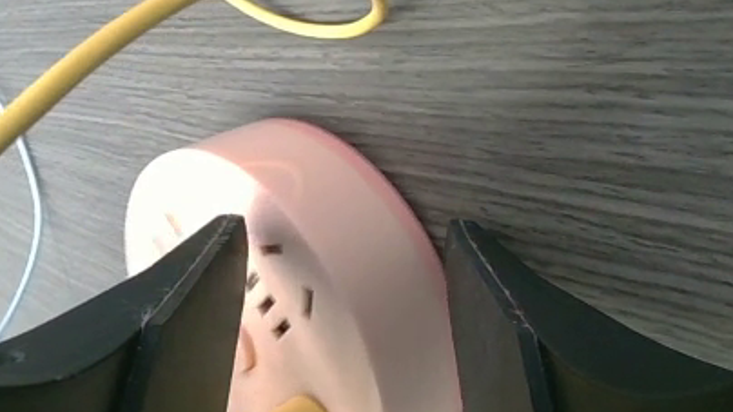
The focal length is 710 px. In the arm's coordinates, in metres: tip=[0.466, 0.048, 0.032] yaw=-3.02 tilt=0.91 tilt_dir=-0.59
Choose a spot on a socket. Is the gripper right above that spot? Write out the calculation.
Socket: at (356, 271)
Where the gripper would land: (344, 230)
Offset right in the image ≈ 0.007 m
Offset up in the image ≈ -0.005 m
Image right, in the arm's axes = (cos(yaw), sin(yaw)) = (cos(-3.02), sin(-3.02)) = (-0.993, -0.121)
Image up, in the arm's axes = (-sin(yaw), cos(yaw)) = (0.121, -0.993)
Move = offset right * image right + offset up * image up = 0.007 * (-0.993, -0.121) + (-0.005) * (0.121, -0.993) = (-0.008, 0.004) m
Goal = tip + move = (0.466, 0.048) + (-0.008, 0.004) = (0.458, 0.052) m
Length of the move = sqrt((-0.008)^2 + 0.004^2) = 0.009 m
Lined up (within 0.02 m)? 0.009 < 0.02, so yes
